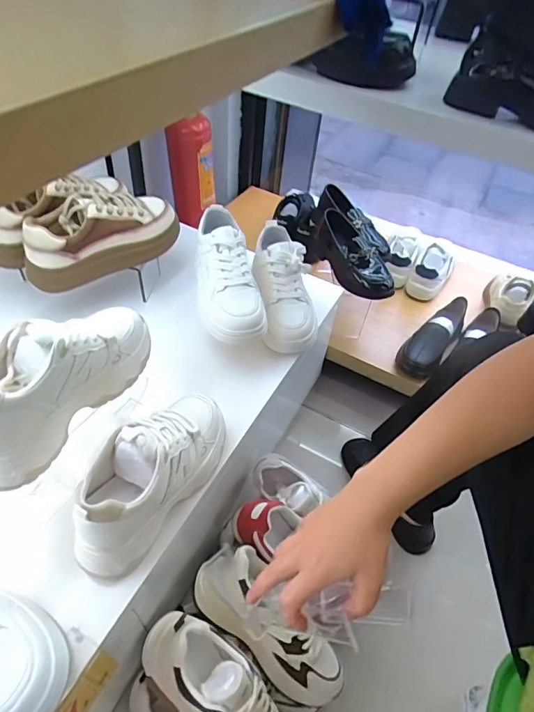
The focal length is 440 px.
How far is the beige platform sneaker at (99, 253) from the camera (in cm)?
69.0
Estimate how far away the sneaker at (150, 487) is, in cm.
50.3
